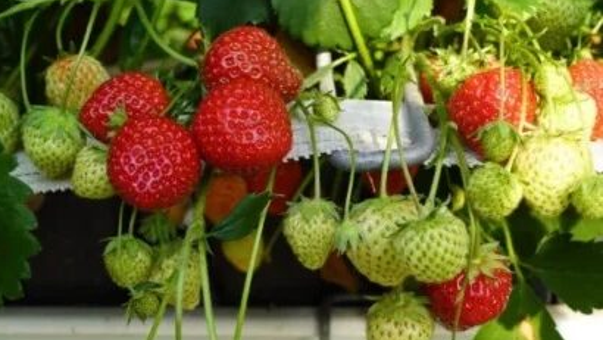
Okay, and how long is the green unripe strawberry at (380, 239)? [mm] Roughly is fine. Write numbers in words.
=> Twenty-nine millimetres
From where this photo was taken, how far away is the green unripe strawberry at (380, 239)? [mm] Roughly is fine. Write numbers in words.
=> Five hundred millimetres
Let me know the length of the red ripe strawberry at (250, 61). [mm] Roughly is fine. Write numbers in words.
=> Thirty-four millimetres
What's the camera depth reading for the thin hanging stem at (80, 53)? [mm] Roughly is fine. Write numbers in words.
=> Five hundred fifty-eight millimetres
